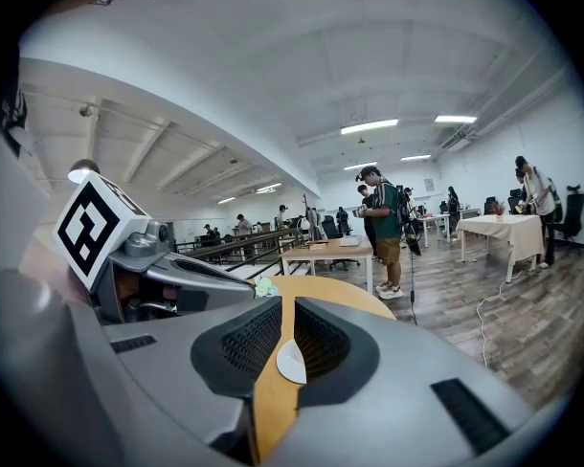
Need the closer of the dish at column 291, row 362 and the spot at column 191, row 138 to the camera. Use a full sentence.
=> Comparing the dish at column 291, row 362 and the spot at column 191, row 138, the smaller distance from the camera belongs to the dish at column 291, row 362.
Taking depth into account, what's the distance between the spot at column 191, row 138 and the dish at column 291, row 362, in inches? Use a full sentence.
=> The actual distance between the spot at column 191, row 138 and the dish at column 291, row 362 is close to 171.3 inches.
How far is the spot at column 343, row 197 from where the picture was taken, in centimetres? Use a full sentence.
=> Looking through the camera, the spot at column 343, row 197 is about 558.0 centimetres away.
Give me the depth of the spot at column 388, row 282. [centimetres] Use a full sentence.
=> Seen from the camera, the spot at column 388, row 282 lies at a depth of 167.2 centimetres.
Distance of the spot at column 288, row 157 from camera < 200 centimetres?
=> No.
